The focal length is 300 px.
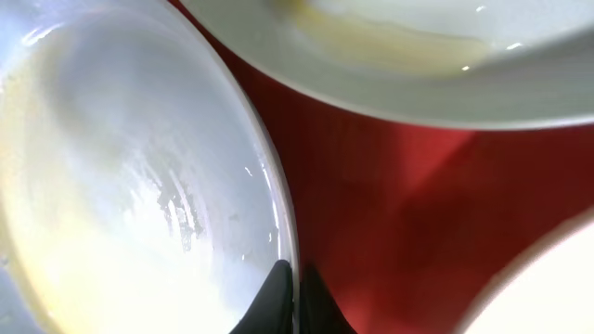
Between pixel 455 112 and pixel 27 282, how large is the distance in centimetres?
20.7

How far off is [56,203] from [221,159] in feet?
0.318

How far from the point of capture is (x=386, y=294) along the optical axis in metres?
0.096

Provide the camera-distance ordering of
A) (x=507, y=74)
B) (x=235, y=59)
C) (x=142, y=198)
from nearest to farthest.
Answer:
(x=507, y=74)
(x=235, y=59)
(x=142, y=198)

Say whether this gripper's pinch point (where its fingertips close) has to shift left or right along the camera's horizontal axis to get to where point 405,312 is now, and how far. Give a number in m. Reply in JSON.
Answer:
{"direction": "right", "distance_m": 0.035}

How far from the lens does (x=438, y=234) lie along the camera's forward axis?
0.290 feet

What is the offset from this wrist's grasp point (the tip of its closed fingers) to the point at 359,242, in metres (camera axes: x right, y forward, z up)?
(0.021, 0.002, 0.010)

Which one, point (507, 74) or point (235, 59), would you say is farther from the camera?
point (235, 59)

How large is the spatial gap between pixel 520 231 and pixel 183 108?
113 millimetres

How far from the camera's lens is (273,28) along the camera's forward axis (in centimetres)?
9.4

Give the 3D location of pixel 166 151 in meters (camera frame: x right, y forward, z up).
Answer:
(-0.049, 0.116, 0.005)

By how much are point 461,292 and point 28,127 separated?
193 millimetres

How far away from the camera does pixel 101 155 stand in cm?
12.9

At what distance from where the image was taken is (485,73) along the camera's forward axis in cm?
7.7

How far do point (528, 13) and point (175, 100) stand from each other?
0.359ft

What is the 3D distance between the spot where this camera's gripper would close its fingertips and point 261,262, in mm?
17

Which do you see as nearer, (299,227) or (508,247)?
(508,247)

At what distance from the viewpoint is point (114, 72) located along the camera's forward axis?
0.395 ft

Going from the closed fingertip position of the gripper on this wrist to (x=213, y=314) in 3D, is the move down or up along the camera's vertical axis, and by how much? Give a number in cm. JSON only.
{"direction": "down", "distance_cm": 2.3}

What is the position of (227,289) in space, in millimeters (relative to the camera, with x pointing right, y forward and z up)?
(-25, 114, -47)

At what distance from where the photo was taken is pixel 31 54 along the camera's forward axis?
0.133m

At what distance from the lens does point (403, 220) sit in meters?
0.091

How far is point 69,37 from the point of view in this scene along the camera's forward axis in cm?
12.5

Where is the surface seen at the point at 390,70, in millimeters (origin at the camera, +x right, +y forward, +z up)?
(27, 86, 27)

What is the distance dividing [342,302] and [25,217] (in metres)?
0.161

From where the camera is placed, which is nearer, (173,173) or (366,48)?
(366,48)

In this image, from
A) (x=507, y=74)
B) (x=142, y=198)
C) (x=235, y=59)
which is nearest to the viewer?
(x=507, y=74)
